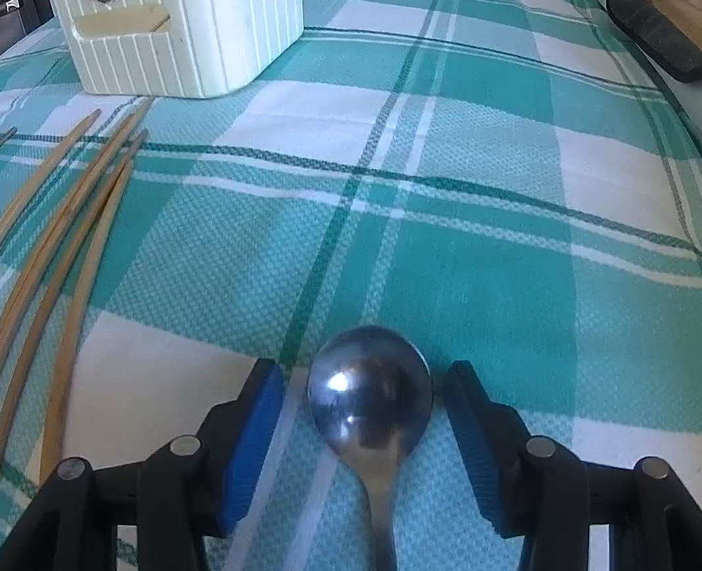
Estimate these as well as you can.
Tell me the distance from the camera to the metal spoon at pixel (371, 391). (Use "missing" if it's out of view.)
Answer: 10.6 cm
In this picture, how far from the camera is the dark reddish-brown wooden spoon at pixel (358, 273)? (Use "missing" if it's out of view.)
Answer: missing
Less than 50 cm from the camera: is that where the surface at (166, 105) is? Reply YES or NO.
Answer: YES
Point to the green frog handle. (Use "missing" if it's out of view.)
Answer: missing
